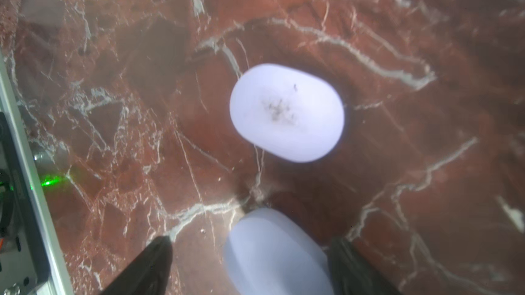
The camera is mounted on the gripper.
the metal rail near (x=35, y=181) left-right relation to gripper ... Left
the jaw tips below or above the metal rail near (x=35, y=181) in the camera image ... Below
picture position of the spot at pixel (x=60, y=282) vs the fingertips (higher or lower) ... Lower
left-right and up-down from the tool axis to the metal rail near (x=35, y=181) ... Left by 23.0 centimeters; down by 5.8 centimeters
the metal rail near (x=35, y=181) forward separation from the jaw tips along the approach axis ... 11.0 centimeters
